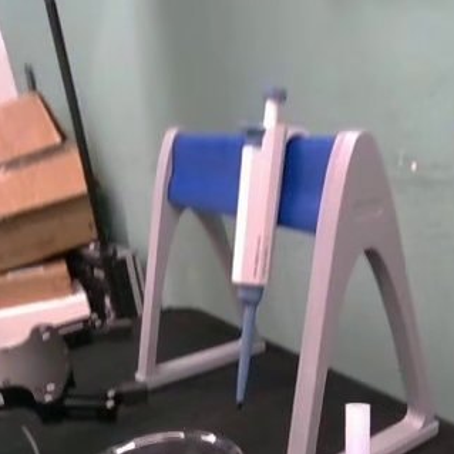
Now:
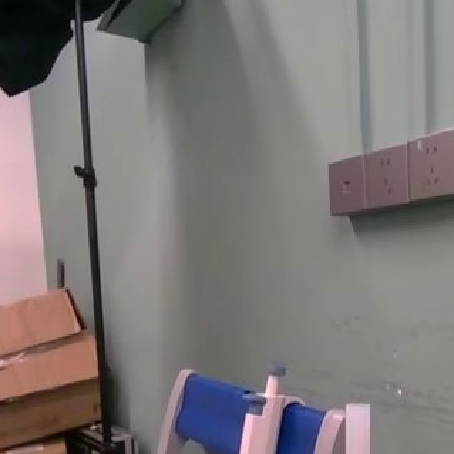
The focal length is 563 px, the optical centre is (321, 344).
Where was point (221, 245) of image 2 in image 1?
[203, 15]
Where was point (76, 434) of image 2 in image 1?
[75, 255]
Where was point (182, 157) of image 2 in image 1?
out of view
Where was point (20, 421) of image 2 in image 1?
[15, 243]
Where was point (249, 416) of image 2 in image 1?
[247, 150]
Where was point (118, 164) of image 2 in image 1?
out of view
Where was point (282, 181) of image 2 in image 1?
out of view
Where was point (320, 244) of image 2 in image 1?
out of view
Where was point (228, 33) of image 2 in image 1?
out of view
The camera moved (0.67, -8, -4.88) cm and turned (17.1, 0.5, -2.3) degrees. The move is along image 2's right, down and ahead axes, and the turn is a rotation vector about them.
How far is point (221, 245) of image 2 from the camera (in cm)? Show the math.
In image 1: (203, 15)
Lens distortion: too large to triangulate
Depth ≈ 127.4 cm
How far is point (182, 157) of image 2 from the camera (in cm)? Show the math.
In image 1: out of view, so can't triangulate
Depth ≈ 137.1 cm
